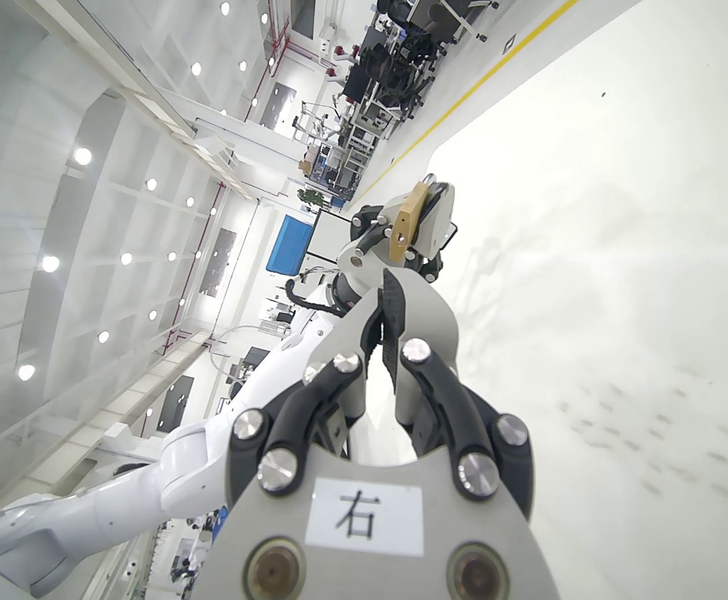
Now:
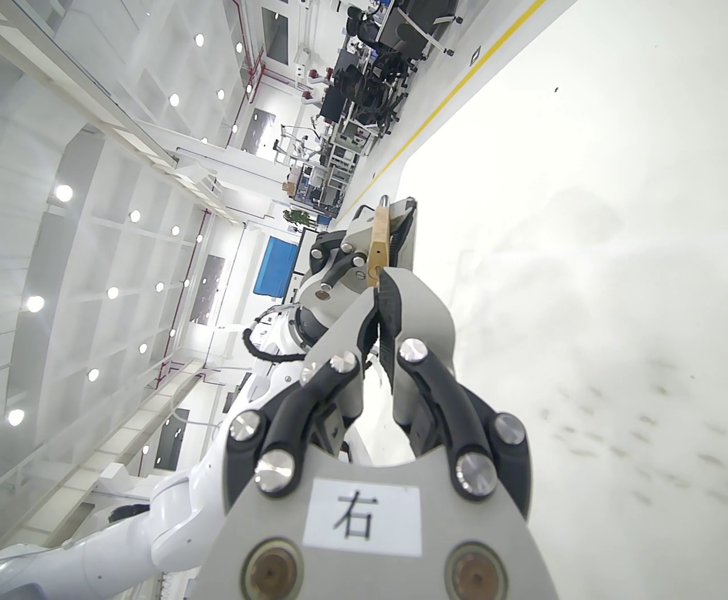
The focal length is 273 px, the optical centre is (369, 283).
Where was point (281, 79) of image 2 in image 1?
[305, 54]
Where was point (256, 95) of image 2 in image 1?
[278, 69]
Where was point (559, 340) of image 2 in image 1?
[584, 339]
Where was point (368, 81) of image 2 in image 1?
[394, 62]
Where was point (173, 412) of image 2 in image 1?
[178, 379]
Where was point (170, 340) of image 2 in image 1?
[180, 309]
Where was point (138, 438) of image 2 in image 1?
[143, 401]
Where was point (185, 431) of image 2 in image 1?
[189, 397]
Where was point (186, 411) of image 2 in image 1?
[191, 379]
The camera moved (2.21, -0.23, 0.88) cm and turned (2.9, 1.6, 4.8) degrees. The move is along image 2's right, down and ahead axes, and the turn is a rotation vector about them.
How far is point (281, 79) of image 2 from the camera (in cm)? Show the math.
Same point in image 1: (305, 54)
Lens distortion: too large to triangulate
Depth by eye ≈ 610.8 cm
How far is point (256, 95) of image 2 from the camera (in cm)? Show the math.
Same point in image 1: (278, 69)
Lens distortion: too large to triangulate
Depth by eye ≈ 607.8 cm
